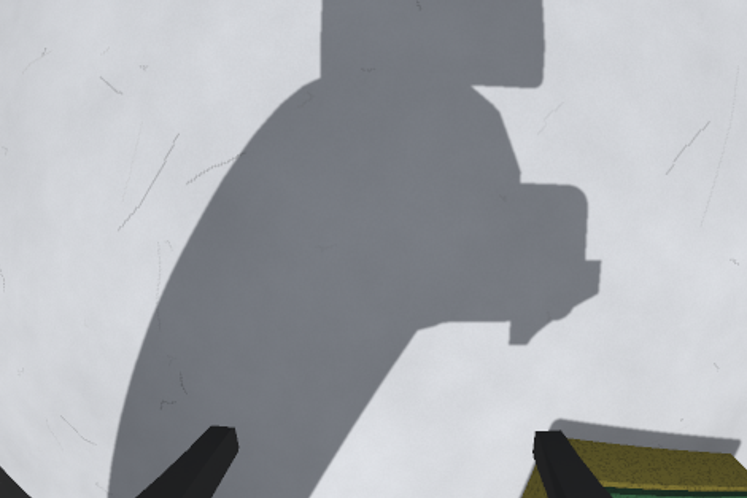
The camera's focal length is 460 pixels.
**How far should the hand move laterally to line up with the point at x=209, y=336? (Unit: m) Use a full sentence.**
Lining my fingers up with the point at x=209, y=336 takes a sideways move of 0.07 metres to the left.

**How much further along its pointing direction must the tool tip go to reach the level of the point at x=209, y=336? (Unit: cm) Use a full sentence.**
For the fingertips to be even with the point at x=209, y=336, the arm must advance 5 centimetres.

